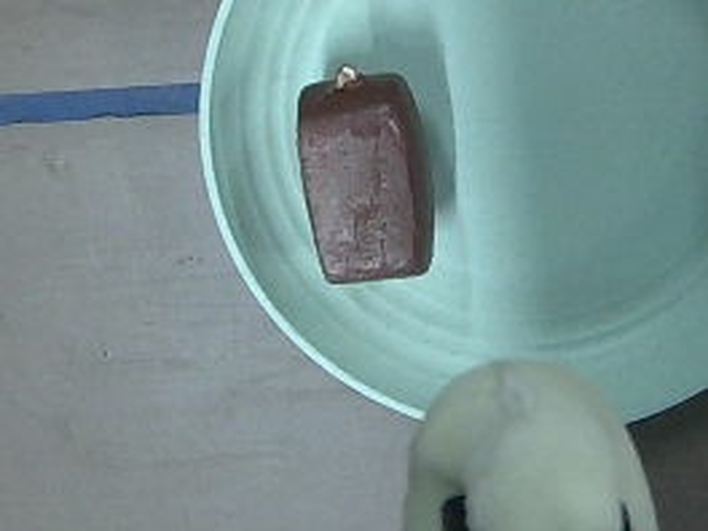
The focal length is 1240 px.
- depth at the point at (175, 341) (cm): 43
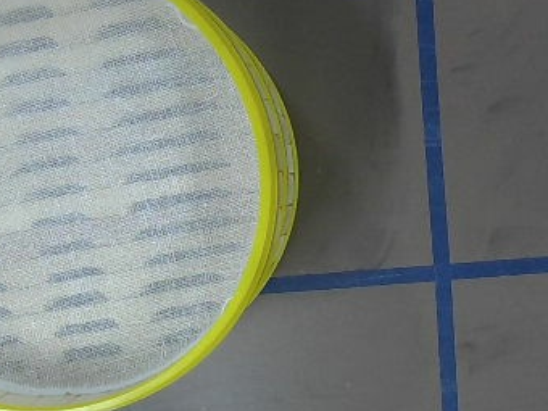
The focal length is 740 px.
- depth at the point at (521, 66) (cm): 43
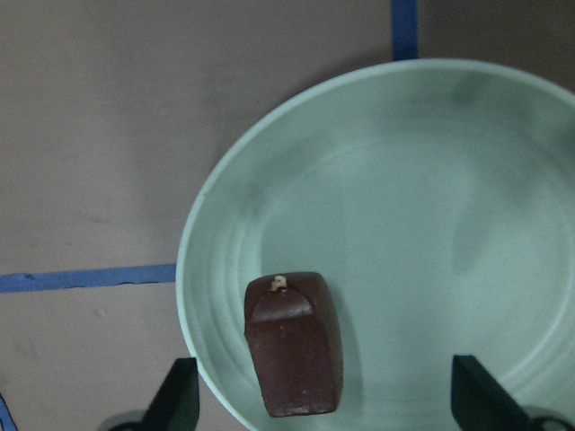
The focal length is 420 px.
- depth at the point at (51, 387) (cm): 24
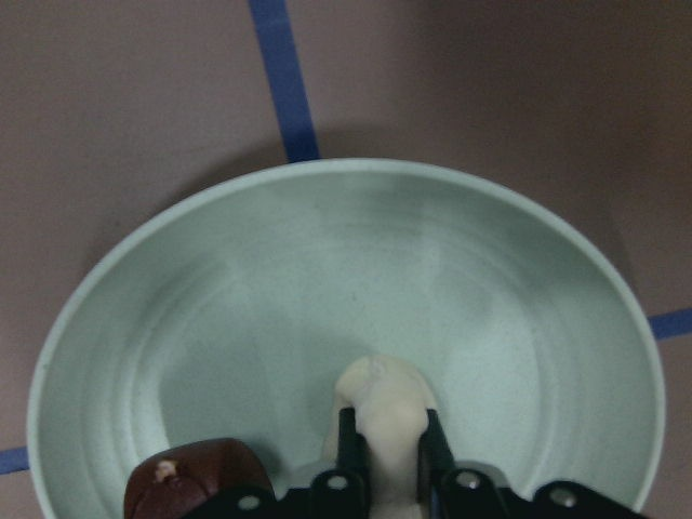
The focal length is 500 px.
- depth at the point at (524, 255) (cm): 15
